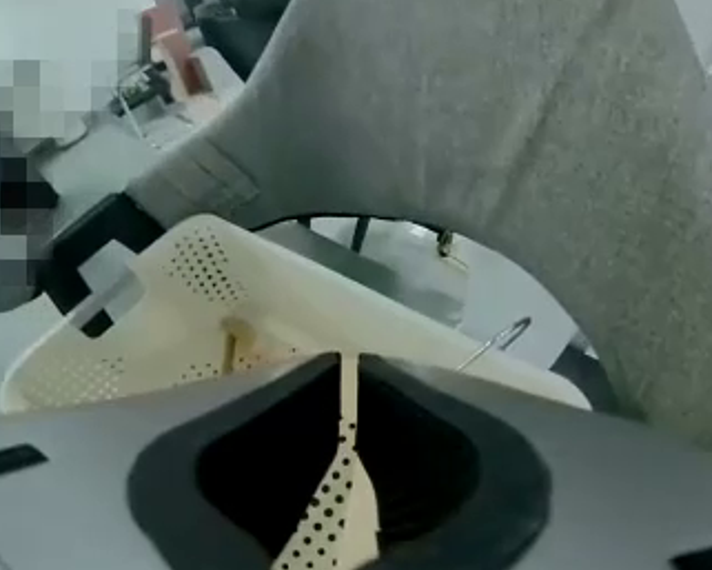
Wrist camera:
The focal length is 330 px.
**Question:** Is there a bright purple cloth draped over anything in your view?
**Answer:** No, there is no purple cloth in view.

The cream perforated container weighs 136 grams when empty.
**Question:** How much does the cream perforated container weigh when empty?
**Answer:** 136 grams

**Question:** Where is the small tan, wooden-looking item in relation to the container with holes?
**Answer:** The small tan item is inside the container with holes.

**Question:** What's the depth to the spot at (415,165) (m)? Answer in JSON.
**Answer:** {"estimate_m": 0.270}

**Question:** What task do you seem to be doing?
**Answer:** I seem to be handling things in or around a cream-coloured plastic container with small holes.

